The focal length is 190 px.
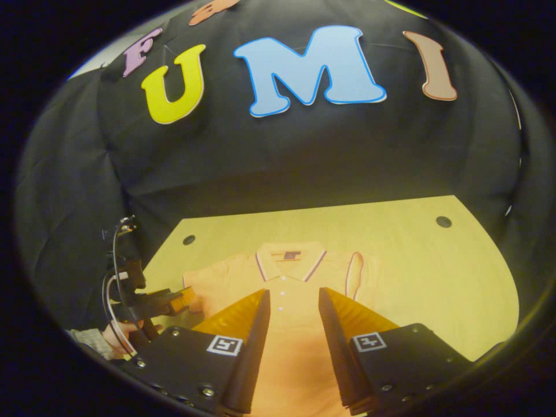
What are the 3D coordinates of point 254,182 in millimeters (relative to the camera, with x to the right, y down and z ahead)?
(-77, -95, 597)

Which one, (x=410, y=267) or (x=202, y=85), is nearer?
(x=410, y=267)

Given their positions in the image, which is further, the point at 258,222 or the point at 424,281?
the point at 258,222

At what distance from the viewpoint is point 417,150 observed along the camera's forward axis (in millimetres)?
408

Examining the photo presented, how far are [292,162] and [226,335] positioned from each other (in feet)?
1.678

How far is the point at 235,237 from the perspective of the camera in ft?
1.905

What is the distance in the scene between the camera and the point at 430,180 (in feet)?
1.501

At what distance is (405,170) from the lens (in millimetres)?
463

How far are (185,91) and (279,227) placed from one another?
0.605 metres

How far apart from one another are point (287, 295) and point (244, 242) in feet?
0.818

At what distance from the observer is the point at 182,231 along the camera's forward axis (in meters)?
0.693

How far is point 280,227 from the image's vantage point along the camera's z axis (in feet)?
1.898

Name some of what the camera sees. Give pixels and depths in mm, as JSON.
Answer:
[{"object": "pale wooden tabletop", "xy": [430, 272], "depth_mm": 285}, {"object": "orange polo shirt", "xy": [291, 289], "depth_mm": 364}, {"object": "sleeve", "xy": [353, 275], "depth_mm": 347}]

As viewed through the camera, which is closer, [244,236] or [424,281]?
[424,281]

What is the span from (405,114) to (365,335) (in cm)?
55.2

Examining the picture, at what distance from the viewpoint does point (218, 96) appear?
43.8cm

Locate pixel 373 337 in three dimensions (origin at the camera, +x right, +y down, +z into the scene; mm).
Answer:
(45, 72, 60)

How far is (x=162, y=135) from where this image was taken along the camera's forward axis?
0.532 meters
